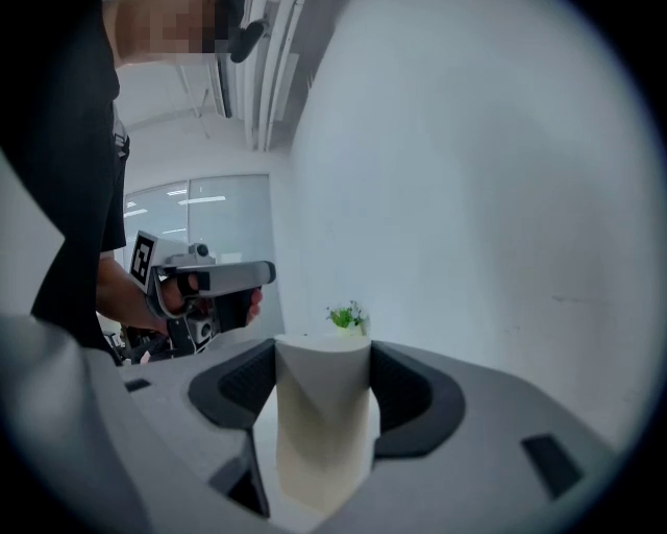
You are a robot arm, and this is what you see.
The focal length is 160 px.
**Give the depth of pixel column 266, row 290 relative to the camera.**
The camera is 1888mm from pixel column 266, row 290.

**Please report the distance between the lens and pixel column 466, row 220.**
Pixel column 466, row 220 sits about 276mm away.

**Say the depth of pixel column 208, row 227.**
It's roughly 1588mm from the lens.

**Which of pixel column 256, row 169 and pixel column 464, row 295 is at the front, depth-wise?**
Going with pixel column 464, row 295.

